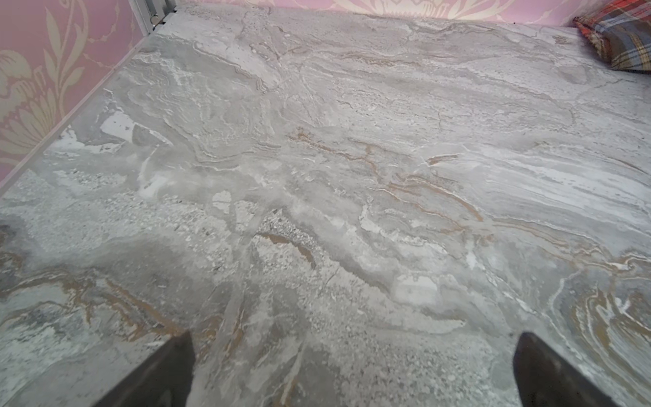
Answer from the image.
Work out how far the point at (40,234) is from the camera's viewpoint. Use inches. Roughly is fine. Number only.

8

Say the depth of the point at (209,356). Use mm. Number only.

162

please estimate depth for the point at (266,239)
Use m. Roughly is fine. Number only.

0.19

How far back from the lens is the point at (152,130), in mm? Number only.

250

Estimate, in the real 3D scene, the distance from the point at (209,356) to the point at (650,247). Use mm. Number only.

244

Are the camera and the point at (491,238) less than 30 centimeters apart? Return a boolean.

True

